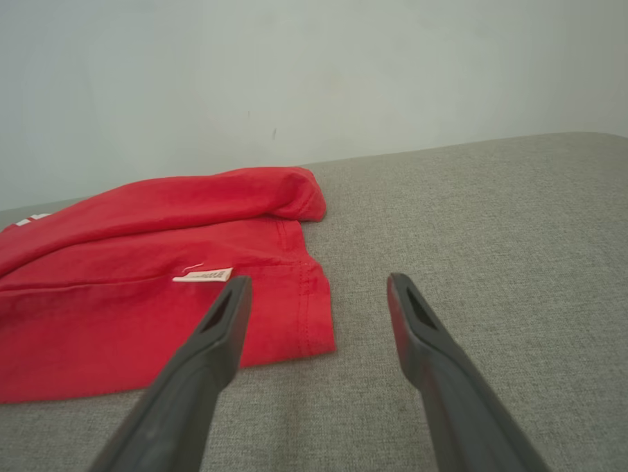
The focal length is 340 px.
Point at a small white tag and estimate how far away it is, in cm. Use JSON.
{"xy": [200, 276], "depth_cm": 19.0}
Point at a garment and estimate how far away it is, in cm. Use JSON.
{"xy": [58, 313], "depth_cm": 18.4}
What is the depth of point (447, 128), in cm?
51.8
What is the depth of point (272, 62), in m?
0.471
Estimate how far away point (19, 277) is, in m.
0.182
